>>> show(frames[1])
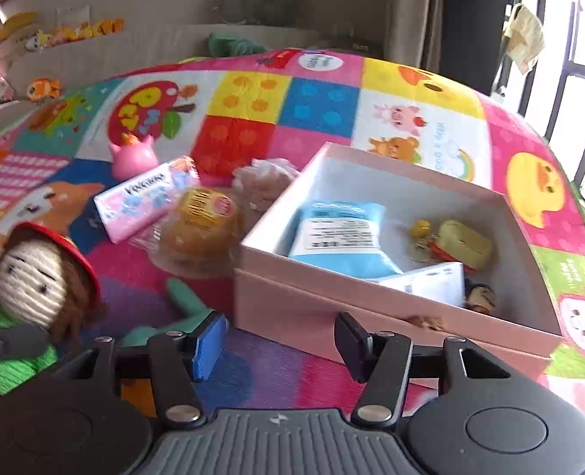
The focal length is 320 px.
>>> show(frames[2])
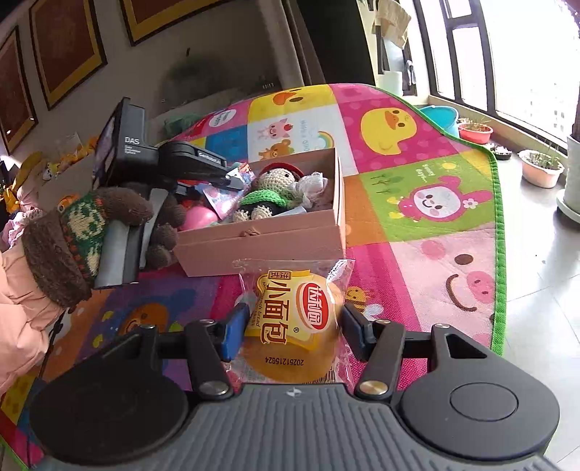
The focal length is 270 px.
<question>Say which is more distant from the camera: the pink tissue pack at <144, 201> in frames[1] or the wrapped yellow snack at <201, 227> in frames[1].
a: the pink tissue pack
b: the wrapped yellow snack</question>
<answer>a: the pink tissue pack</answer>
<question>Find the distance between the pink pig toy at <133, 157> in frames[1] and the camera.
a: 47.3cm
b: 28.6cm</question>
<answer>b: 28.6cm</answer>
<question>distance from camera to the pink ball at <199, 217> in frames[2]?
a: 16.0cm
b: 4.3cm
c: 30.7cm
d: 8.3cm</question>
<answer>c: 30.7cm</answer>
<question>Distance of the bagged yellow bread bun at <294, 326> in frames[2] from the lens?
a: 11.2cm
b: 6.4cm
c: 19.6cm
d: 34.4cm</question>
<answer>a: 11.2cm</answer>
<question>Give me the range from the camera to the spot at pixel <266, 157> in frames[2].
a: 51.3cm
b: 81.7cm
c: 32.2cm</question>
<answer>a: 51.3cm</answer>
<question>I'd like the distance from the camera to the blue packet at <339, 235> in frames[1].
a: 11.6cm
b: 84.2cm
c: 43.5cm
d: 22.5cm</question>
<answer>d: 22.5cm</answer>
